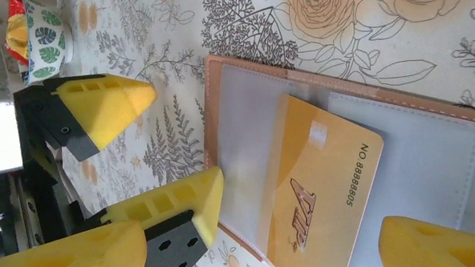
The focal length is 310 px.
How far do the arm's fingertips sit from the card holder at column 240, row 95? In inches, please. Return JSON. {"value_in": 3.8}
